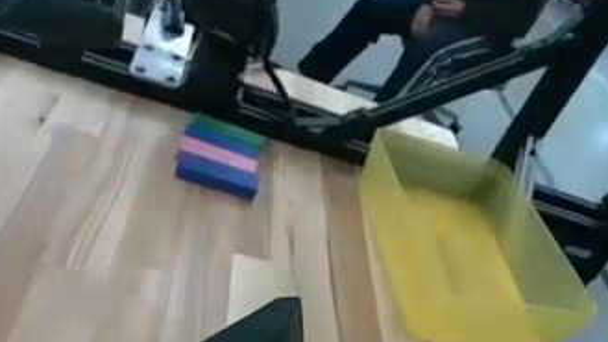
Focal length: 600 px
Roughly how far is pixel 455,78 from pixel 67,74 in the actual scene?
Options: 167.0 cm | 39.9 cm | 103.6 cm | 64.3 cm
39.9 cm
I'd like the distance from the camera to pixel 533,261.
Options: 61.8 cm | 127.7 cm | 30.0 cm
61.8 cm
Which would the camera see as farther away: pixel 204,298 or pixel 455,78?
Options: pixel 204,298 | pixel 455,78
pixel 455,78
